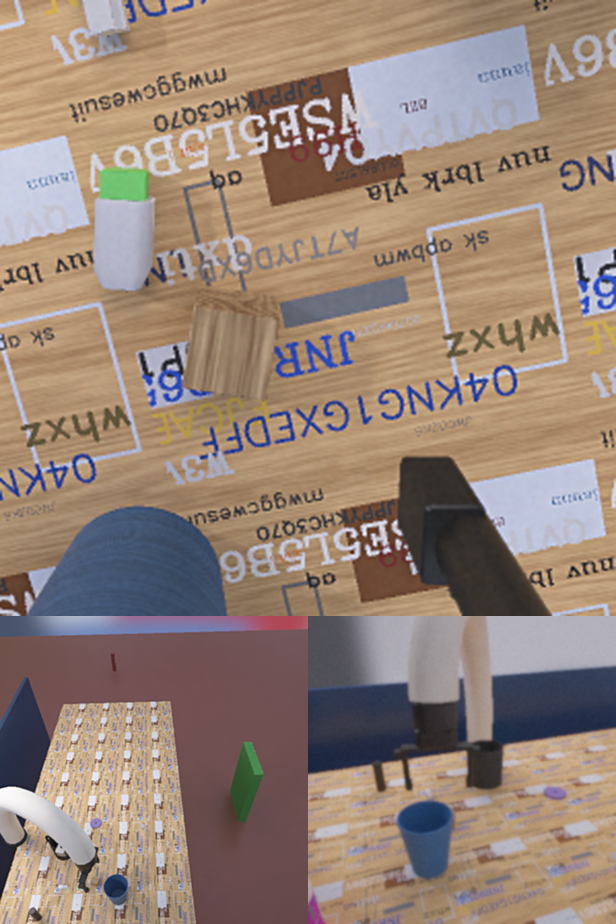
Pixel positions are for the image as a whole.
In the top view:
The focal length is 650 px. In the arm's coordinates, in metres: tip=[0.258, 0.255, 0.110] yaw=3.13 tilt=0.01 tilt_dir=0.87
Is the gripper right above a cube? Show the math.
Cube: at (231, 342)
Spot straight below the gripper: (191, 368)
Offset right in the image ≈ 0.012 m
Offset up in the image ≈ 0.008 m
Image right, in the arm's axes = (cos(yaw), sin(yaw)) = (cos(3.13), sin(3.13)) = (-1.000, 0.012)
Image up, in the arm's axes = (-sin(yaw), cos(yaw)) = (-0.012, -1.000)
Move = offset right × image right + offset up × image up = 0.012 × (-1.000, 0.012) + 0.008 × (-0.012, -1.000) = (-0.012, -0.008) m
Target = tip + move = (0.258, 0.255) + (-0.012, -0.008) = (0.246, 0.247) m
Distance to move = √((-0.012)² + (-0.008)²) = 0.014 m
Lined up (within 0.02 m)? 0.014 < 0.02, so yes
